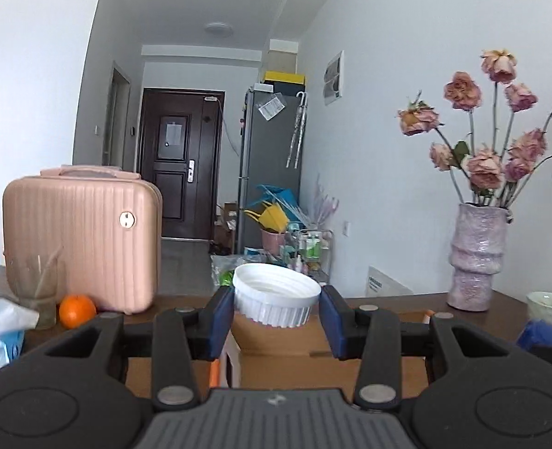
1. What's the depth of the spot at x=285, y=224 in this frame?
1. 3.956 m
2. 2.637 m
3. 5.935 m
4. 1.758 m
2
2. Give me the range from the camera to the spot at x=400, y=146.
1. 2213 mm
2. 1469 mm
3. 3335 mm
2
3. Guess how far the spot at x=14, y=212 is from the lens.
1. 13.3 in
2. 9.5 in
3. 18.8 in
3
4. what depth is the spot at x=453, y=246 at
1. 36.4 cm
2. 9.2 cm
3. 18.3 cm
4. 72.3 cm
4
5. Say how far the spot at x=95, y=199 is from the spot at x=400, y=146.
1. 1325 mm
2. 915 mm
1
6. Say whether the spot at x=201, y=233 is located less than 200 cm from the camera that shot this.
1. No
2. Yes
1
